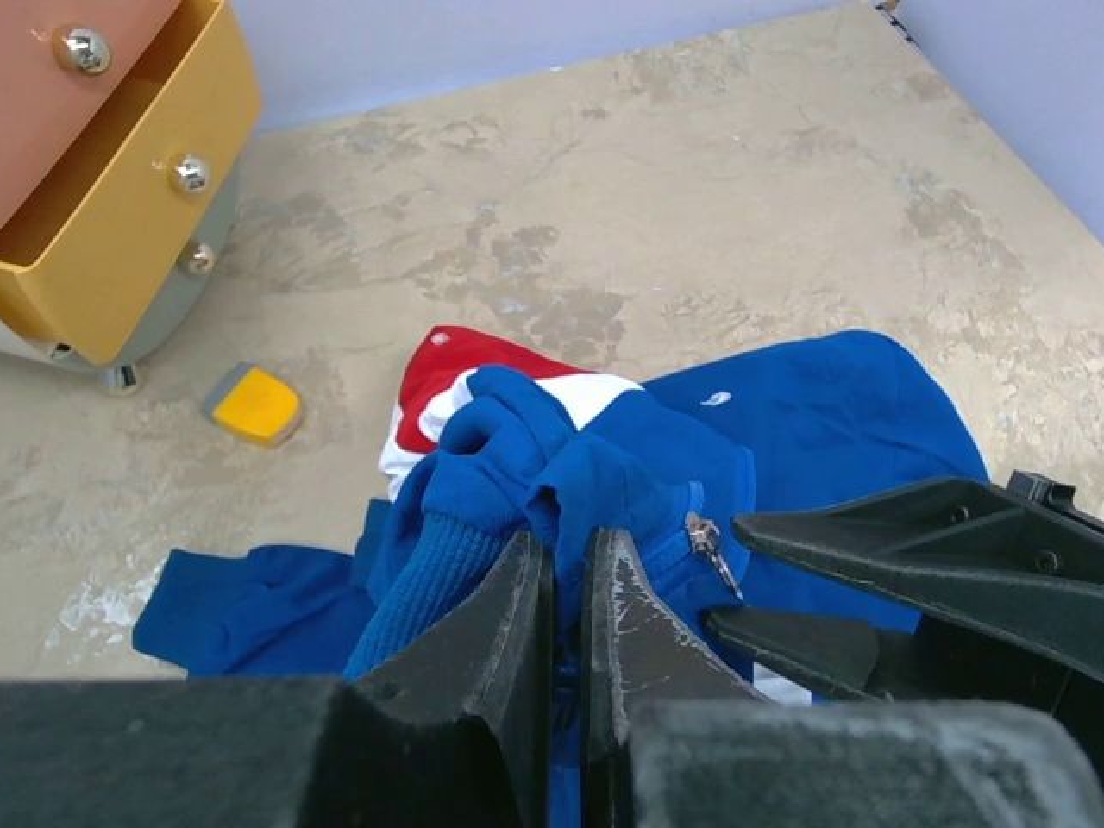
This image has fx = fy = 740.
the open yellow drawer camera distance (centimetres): 36
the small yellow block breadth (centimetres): 6
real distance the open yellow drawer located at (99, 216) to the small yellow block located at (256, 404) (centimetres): 15
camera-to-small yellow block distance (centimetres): 48
